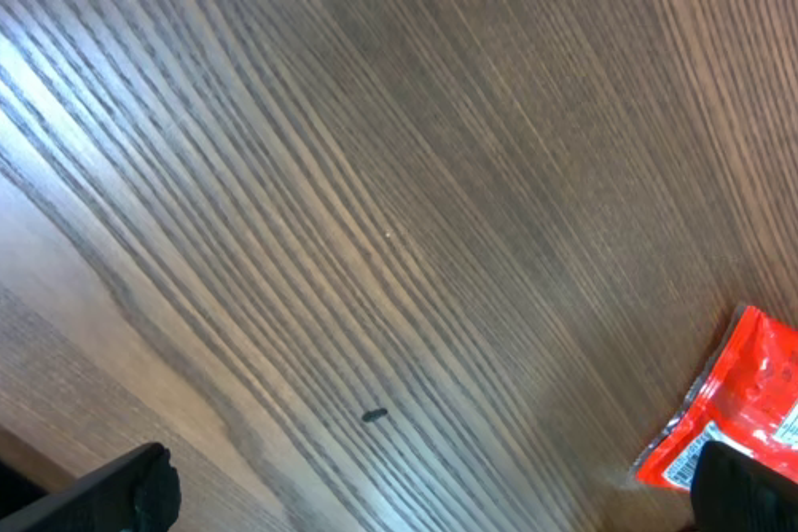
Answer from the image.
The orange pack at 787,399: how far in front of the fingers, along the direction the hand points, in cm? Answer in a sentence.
Only counting the approach direction, the orange pack at 787,399 is forward of the fingertip plane by 12.1 cm.
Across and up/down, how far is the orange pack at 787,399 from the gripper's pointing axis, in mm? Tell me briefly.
Go 164 mm right and 79 mm down.
